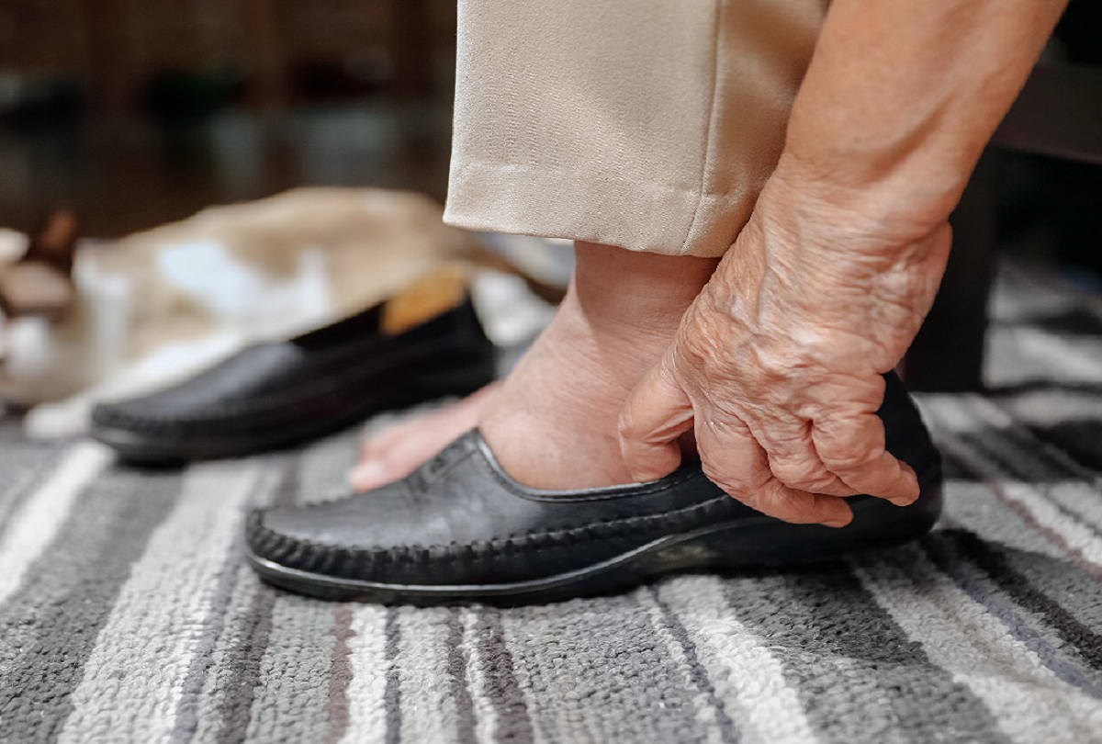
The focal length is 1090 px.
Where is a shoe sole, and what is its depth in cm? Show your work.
Pixel: (654, 557)
Edge pixels: (268, 579), (940, 512)
Size in the image = √((940 - 268)² + (579 - 512)²) = 675 px
Actual size ≈ 25.0 cm
Distance = focal length × actual size / size in the image = 1090 × 25.0 / 675 = 40.4 cm
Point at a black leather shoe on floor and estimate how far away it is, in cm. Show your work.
Pixel: (560, 531)
Edge pixels: (252, 553), (940, 498)
Size in the image = √((940 - 252)² + (553 - 498)²) = 690 px
Actual size ≈ 25.5 cm
Distance = focal length × actual size / size in the image = 1090 × 25.5 / 690 = 40.3 cm
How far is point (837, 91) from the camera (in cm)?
31.1
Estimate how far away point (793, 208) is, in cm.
32.8
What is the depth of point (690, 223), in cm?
35.2
